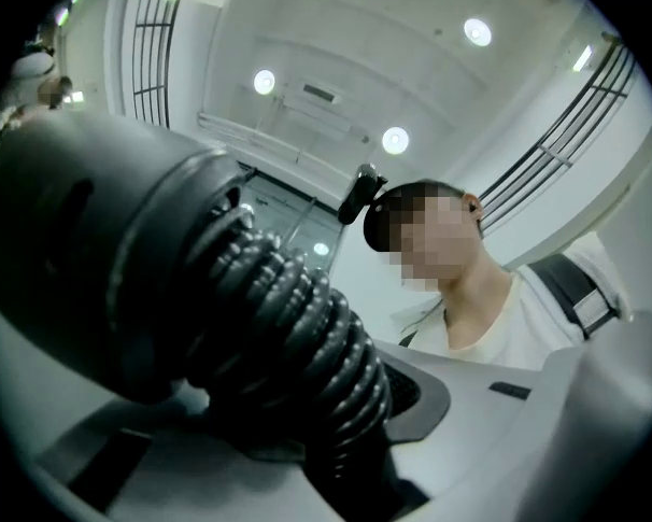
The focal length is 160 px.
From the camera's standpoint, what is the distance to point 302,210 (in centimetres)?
376.1

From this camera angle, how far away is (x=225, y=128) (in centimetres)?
314.3

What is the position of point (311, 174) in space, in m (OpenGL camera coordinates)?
(-0.361, 2.124, -3.737)

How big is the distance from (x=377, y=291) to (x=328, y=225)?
1.953m

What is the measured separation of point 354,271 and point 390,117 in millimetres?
3510

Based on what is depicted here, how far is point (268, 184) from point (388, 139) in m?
2.950

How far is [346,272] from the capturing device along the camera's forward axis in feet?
9.156

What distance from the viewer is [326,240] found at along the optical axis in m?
3.620

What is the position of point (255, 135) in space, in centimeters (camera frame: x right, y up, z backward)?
(-172.8, 308.1, -322.7)

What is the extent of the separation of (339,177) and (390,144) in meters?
1.322

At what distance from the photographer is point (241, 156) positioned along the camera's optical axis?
3518mm

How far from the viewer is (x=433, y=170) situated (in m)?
3.288

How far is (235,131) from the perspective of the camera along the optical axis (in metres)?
3.205

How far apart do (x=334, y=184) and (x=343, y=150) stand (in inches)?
37.53

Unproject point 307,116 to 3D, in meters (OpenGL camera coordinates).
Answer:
(-0.457, 3.440, -3.125)

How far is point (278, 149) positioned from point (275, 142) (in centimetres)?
16.4

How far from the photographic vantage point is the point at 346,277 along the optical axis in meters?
2.748

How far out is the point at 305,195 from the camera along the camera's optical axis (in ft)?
12.891
